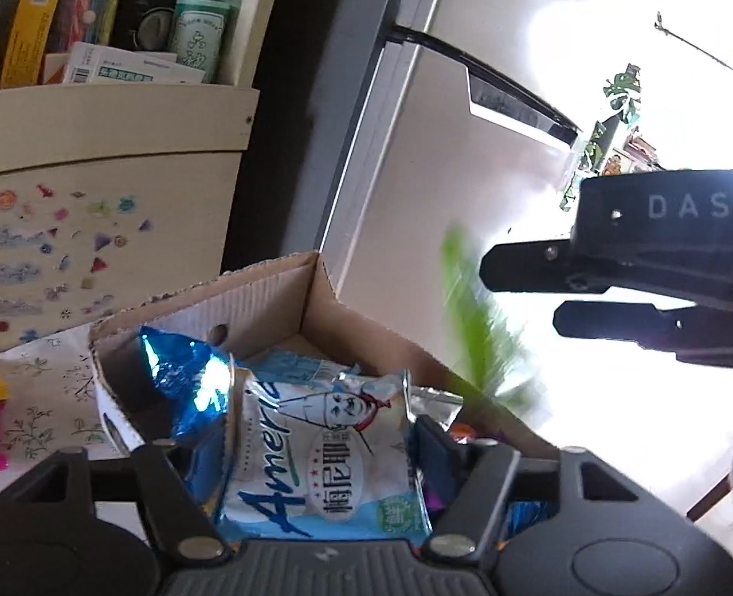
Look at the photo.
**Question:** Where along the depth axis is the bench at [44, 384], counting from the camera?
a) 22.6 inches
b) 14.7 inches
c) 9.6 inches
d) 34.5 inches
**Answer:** c

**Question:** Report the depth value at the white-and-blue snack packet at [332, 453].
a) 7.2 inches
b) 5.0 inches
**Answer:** b

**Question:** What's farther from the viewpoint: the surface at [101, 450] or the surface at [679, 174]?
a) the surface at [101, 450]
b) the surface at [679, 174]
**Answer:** a

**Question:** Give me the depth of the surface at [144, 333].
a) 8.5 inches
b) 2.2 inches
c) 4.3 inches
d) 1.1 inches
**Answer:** a

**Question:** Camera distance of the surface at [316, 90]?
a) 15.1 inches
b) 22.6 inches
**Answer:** a

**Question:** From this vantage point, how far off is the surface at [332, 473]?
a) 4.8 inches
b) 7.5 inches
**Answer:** a

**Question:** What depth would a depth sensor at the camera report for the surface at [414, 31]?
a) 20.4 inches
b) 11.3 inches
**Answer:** b

